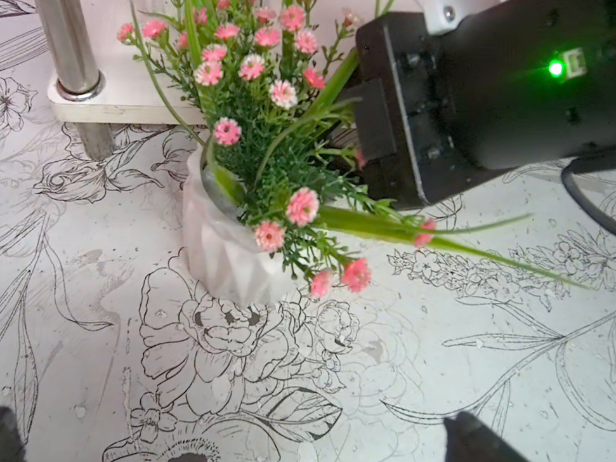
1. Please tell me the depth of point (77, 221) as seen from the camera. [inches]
The camera is 10.8 inches from point (77, 221).
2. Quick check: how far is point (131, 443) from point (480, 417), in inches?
My estimate is 7.9 inches.
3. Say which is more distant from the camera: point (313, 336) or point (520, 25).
Point (313, 336) is further away.
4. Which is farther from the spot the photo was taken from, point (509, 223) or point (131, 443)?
It's point (509, 223).
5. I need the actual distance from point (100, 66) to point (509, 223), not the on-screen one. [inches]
Somewhere around 12.3 inches.
